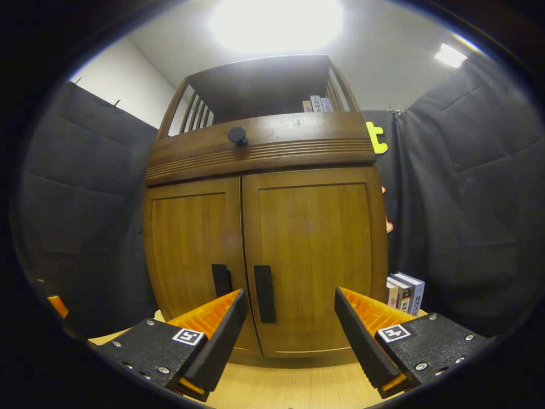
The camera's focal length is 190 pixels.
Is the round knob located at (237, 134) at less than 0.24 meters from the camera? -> nope
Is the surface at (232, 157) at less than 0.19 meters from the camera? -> nope
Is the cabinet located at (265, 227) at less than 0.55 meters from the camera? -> yep
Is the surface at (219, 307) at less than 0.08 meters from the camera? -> nope
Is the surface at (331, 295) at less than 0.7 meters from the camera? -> yep
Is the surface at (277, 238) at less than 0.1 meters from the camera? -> nope
